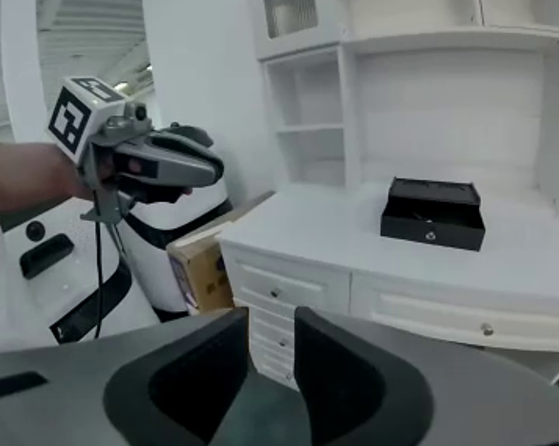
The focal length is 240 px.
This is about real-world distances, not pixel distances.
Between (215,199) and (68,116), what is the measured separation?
0.977 meters

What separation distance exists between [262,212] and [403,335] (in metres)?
0.708

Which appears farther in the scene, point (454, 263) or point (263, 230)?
point (263, 230)

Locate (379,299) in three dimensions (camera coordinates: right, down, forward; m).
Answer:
(0.219, 0.171, 0.491)

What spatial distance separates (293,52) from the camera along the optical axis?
0.641 meters

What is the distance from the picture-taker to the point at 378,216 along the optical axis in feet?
2.140

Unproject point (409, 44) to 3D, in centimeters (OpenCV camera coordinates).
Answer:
(42.3, -56.4, 58.3)

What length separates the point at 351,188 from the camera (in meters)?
0.798

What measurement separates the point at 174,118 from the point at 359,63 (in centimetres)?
114.9

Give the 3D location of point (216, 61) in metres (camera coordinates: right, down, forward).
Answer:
(-0.325, -0.832, 1.042)

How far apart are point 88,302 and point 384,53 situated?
130.6cm

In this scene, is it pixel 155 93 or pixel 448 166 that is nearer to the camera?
pixel 448 166

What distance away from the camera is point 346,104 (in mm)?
655

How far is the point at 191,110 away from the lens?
124.8 centimetres

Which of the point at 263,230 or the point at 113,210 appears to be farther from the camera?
the point at 263,230

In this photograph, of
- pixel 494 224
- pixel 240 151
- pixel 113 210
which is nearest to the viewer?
pixel 113 210

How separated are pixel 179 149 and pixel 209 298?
68.5cm

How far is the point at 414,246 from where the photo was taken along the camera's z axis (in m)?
0.498

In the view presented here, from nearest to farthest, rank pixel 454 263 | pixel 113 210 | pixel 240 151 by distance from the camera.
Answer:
pixel 113 210, pixel 454 263, pixel 240 151

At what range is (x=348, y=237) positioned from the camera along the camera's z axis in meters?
0.582

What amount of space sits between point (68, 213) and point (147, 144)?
23.91 inches

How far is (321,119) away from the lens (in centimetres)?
90.6

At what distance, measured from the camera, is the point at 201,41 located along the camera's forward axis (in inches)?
40.71
